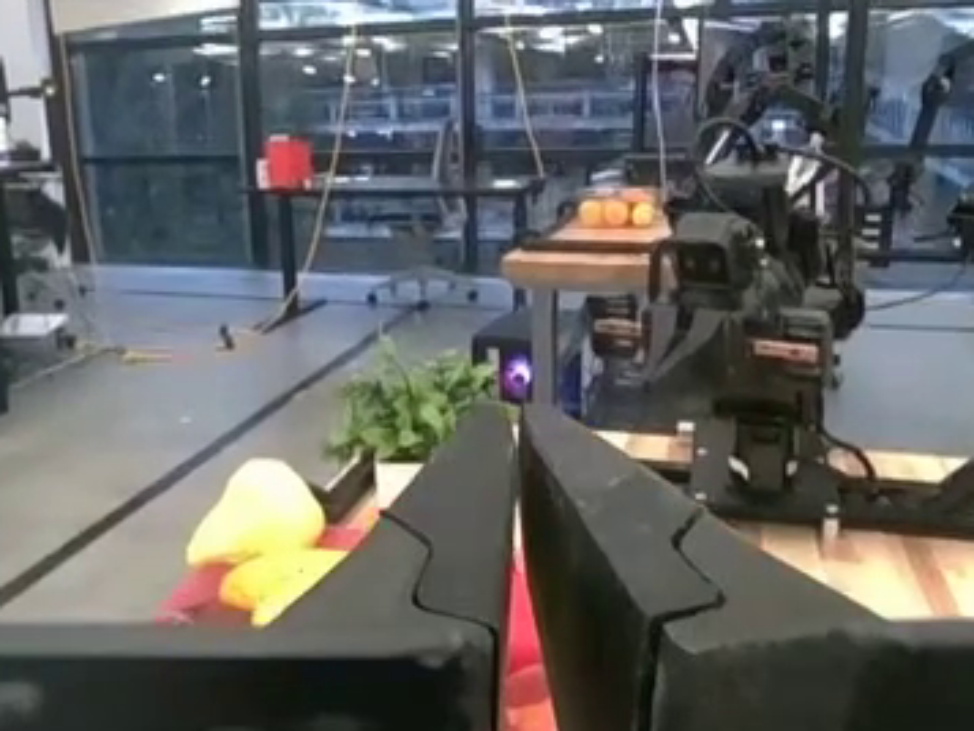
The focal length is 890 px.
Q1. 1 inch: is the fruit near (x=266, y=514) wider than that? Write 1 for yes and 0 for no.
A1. 1

